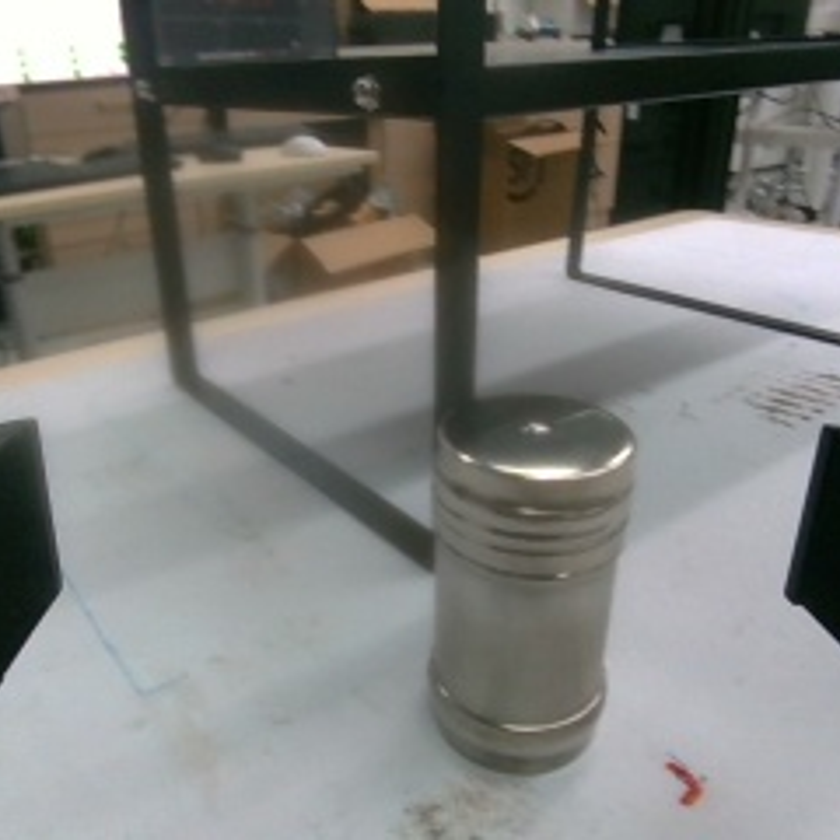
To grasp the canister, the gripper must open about 36mm.
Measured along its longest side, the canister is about 85mm.
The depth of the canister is 151mm.
